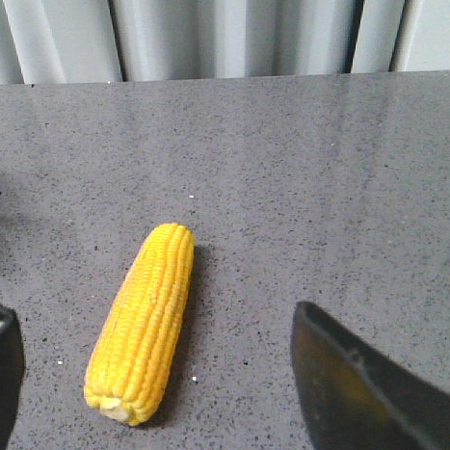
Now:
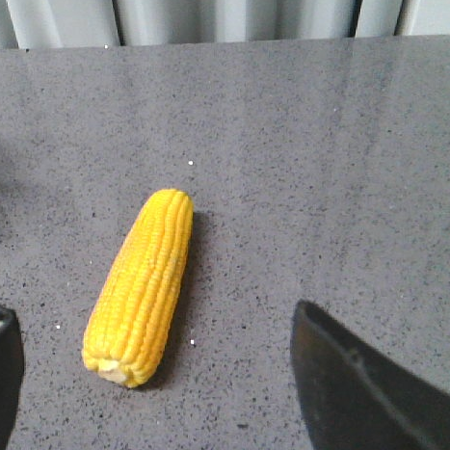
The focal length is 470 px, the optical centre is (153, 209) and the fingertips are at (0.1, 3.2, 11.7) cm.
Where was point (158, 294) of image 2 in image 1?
[160, 329]
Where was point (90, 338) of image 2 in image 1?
[91, 375]
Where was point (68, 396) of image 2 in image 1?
[70, 434]
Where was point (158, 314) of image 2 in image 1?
[160, 351]
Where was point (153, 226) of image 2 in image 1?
[155, 261]
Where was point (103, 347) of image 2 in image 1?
[105, 384]
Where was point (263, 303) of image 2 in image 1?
[264, 338]
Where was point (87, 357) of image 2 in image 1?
[88, 395]
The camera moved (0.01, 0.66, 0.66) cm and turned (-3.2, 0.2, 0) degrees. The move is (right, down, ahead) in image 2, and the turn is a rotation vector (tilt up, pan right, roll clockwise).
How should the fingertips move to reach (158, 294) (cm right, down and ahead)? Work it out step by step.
In image 1: (160, 329)
Lens distortion: small
Without the rotation = (160, 329) rotated by (3.2, -0.2, 0) degrees = (158, 301)
Parallax in y = 301 - 294 = 7 px, too small to triangulate
Depth: about 30.3 cm
Right of the camera = (x - centre x) * depth / focal length = (158 - 153) * 30.3 / 470 = 0.3 cm
Down from the camera = (y - centre y) * depth / focal length = (294 - 209) * 30.3 / 470 = 5.5 cm
Offset = (right, down, depth) - fingertips = (0.3, 5.5, 30.3) - (0.1, 3.2, 11.7) = (0.2, 2.3, 18.6) cm
Between the fingers? no
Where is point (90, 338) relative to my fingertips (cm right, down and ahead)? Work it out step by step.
In image 1: (91, 375)
Lens distortion: small
Without the rotation = (91, 375) rotated by (3.2, -0.2, 0) degrees = (90, 346)
Parallax in y = 346 - 338 = 8 px, too small to triangulate
Depth: about 28.6 cm
Right of the camera = (x - centre x) * depth / focal length = (90 - 153) * 28.6 / 470 = -3.8 cm
Down from the camera = (y - centre y) * depth / focal length = (338 - 209) * 28.6 / 470 = 7.8 cm
Offset = (right, down, depth) - fingertips = (-3.8, 7.8, 28.6) - (0.1, 3.2, 11.7) = (-3.9, 4.6, 16.9) cm
Between the fingers? no
